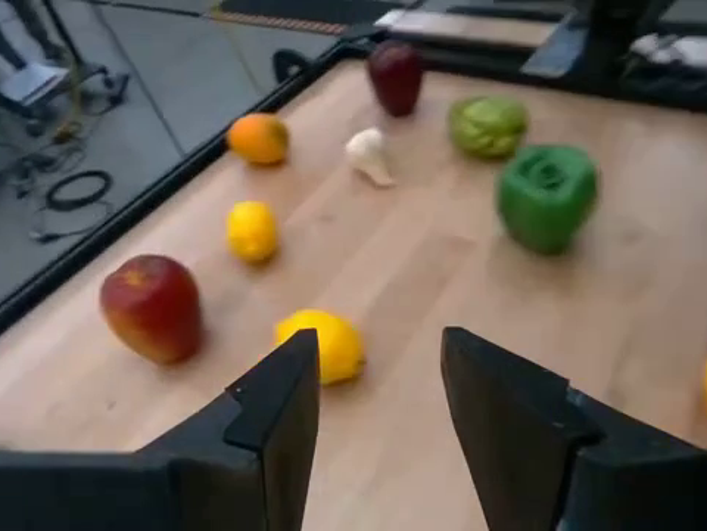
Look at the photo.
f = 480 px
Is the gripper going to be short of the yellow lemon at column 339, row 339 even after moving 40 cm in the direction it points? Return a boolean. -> False
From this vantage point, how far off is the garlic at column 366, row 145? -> 51.5 cm
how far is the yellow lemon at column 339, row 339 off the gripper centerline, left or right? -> 0.6 cm to the left
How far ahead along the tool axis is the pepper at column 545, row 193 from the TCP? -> 27.7 cm
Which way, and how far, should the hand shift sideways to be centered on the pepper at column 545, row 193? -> 15.7 cm to the right
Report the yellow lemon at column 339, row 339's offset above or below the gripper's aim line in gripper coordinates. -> 11.2 cm down
